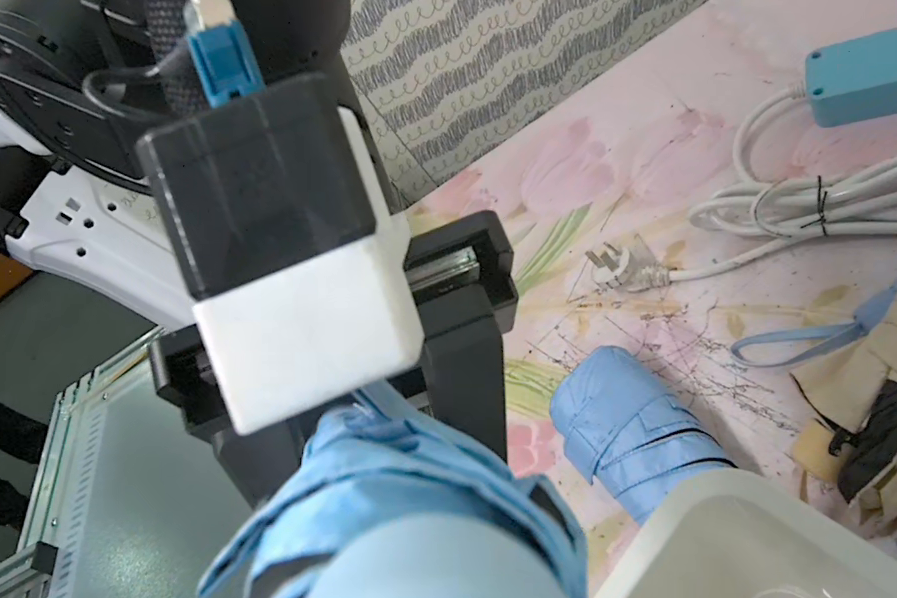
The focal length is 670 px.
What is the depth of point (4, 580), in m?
0.75
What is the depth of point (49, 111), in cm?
24.1
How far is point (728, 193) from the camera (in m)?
0.49
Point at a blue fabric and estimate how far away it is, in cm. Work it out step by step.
Position in the image: (637, 440)
Edge pixels: (594, 477), (675, 396)
Size in the image = √((675 - 594)² + (477 - 396)²) = 115 px
True size ≈ 7.1 cm
Depth = focal length × true size / size in the image = 670 × 7.1 / 115 = 41.4 cm
